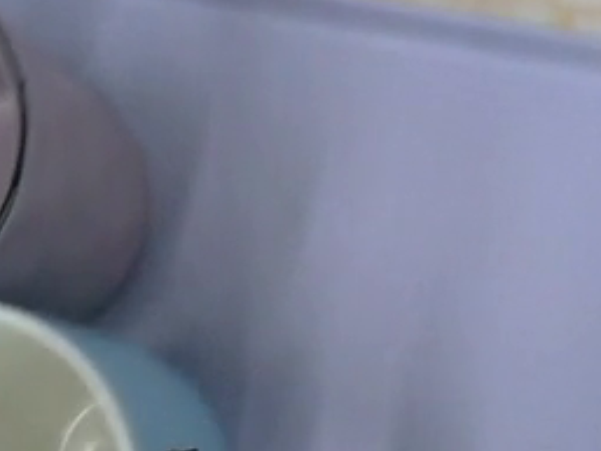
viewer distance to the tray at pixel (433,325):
274 mm.
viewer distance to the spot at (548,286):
269 mm.
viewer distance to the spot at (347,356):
278 mm.
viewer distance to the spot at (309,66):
299 mm.
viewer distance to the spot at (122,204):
277 mm.
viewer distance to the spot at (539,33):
282 mm.
